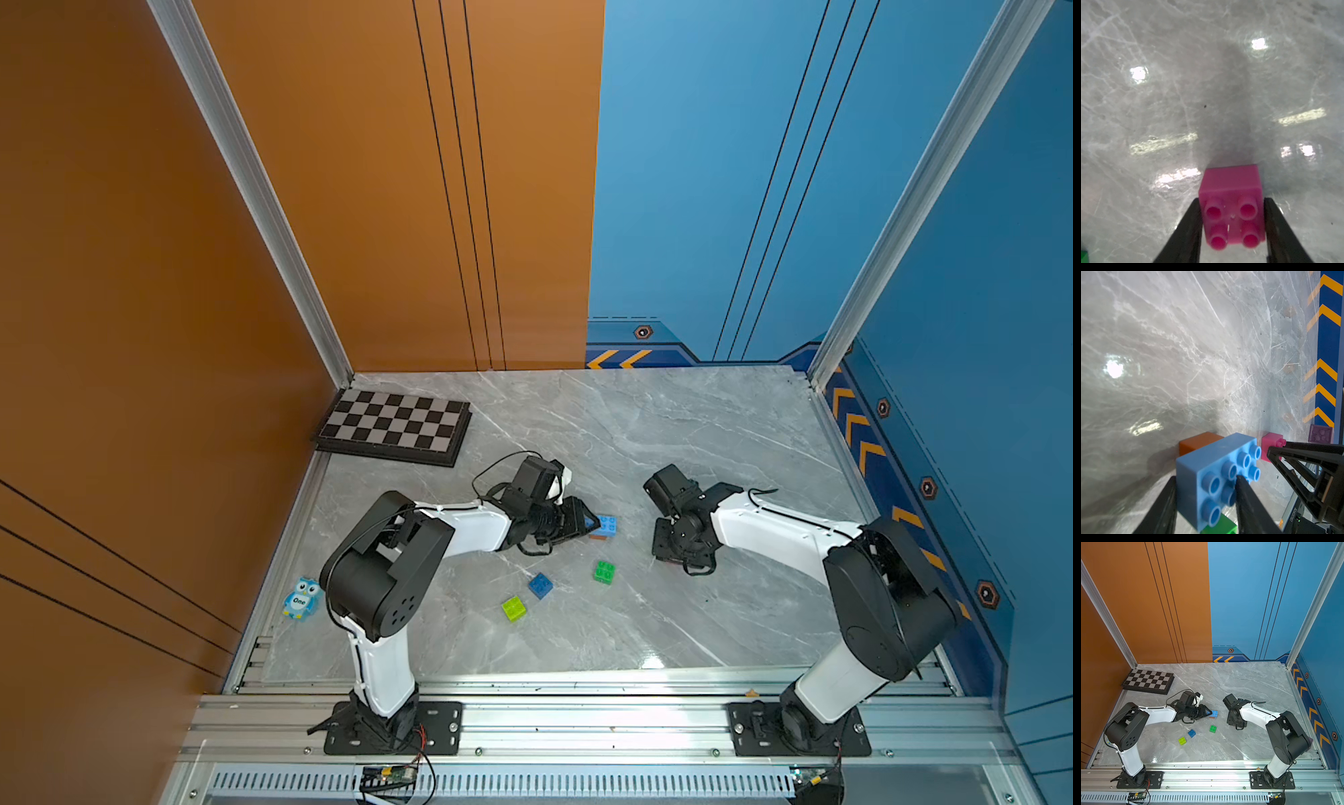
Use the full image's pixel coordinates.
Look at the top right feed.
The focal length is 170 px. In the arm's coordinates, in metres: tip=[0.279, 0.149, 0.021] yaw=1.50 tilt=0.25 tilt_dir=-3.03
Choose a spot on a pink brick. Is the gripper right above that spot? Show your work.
Pink brick: pixel (1230, 180)
Going straight down, the gripper lands at: (1234, 206)
Error right in the image ≈ -0.003 m
Error up in the image ≈ 0.017 m
Image right, in the arm's axes = (cos(yaw), sin(yaw)) = (cos(1.50), sin(1.50)) = (0.071, 0.997)
Image up, in the arm's axes = (-sin(yaw), cos(yaw)) = (-0.997, 0.071)
Move = error right × image right + error up × image up = -0.003 × (0.071, 0.997) + 0.017 × (-0.997, 0.071) = (-0.017, -0.002) m
Target = tip + move = (0.279, 0.149) + (-0.017, -0.002) = (0.262, 0.147) m
Distance to move = √((-0.017)² + (-0.002)²) = 0.017 m
Lined up (within 0.02 m)? 0.017 < 0.02, so yes
